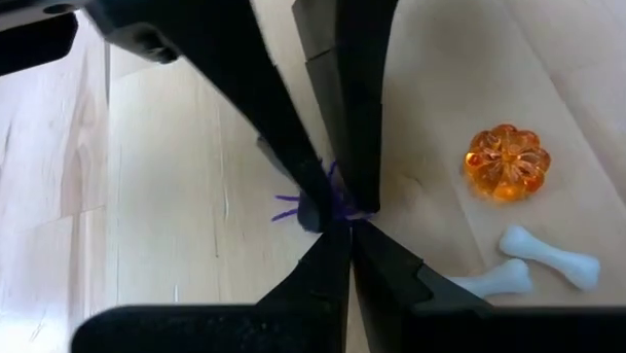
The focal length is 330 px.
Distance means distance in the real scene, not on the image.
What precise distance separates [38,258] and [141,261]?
4.8 cm

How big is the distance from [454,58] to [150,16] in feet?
0.331

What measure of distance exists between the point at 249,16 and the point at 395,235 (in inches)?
2.94

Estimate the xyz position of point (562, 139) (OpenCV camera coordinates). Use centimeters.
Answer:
(7.9, -1.2, 10.3)

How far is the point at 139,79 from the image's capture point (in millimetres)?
154

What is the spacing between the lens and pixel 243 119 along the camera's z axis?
0.133 metres

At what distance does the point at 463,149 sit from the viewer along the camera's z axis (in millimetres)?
109

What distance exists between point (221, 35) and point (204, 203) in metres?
0.070

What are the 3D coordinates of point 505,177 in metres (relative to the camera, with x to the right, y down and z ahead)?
(0.057, 0.000, 0.097)

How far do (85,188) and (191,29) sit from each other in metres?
0.106

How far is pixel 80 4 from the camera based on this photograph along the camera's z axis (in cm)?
7.4

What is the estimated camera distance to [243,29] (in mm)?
72

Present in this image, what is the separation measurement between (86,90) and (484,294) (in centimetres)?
18.6

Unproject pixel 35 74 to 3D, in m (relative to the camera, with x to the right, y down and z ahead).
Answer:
(-0.142, -0.052, 0.172)

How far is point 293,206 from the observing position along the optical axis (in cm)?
11.7

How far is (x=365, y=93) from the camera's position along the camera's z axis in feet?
0.296

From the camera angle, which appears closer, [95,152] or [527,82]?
[527,82]

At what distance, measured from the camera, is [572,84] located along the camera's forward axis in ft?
0.353

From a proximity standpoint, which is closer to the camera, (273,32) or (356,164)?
(356,164)

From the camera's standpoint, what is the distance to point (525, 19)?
0.119 m

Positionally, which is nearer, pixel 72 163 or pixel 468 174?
pixel 468 174

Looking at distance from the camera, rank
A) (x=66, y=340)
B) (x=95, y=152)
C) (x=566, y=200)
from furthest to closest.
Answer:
(x=95, y=152) → (x=66, y=340) → (x=566, y=200)

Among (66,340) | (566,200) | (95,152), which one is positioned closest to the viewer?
(566,200)
